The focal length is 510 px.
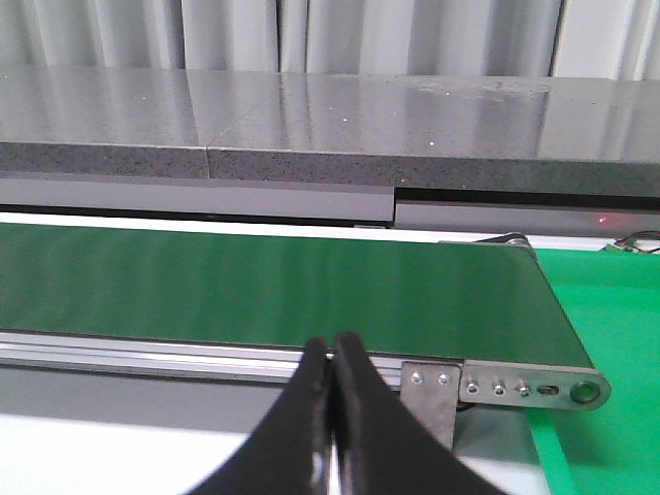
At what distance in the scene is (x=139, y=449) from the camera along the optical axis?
0.33m

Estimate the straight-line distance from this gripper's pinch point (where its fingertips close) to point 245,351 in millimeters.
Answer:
203

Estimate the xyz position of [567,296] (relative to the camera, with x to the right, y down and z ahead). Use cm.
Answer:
(22.7, 5.8, 48.3)

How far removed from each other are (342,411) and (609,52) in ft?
4.16

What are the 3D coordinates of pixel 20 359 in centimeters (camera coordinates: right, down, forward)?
(-19.8, 8.0, 33.0)

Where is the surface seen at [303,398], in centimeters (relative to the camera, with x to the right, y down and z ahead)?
(-0.4, 2.7, 8.5)

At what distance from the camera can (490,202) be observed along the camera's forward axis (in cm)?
61.6

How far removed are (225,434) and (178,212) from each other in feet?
1.22

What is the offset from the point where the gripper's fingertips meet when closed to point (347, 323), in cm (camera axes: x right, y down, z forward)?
(1.0, 2.5, 21.4)

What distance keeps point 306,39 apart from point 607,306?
3.104ft

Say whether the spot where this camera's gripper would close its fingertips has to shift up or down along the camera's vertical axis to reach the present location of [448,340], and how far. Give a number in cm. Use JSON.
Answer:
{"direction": "down", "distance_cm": 3.3}

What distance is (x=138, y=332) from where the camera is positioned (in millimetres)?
322

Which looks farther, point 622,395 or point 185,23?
point 185,23

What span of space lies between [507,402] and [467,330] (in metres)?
0.05

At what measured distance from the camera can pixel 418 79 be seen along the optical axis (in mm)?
1069

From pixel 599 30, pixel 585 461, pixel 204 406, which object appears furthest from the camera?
pixel 599 30

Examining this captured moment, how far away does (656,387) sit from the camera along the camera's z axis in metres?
0.38

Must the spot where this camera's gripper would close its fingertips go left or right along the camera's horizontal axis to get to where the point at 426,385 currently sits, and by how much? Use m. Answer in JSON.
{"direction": "right", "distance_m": 0.056}

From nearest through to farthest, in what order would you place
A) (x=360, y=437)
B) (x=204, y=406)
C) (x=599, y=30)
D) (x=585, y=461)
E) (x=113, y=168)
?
(x=360, y=437) → (x=585, y=461) → (x=204, y=406) → (x=113, y=168) → (x=599, y=30)

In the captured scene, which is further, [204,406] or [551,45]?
[551,45]

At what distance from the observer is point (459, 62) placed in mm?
1197

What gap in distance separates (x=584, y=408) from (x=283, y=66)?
3.583 ft

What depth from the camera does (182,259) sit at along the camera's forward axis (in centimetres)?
40.6

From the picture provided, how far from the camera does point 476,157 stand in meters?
0.57

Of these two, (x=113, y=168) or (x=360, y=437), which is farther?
(x=113, y=168)

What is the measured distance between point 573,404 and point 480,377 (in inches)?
2.17

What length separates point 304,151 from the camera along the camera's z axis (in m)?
0.59
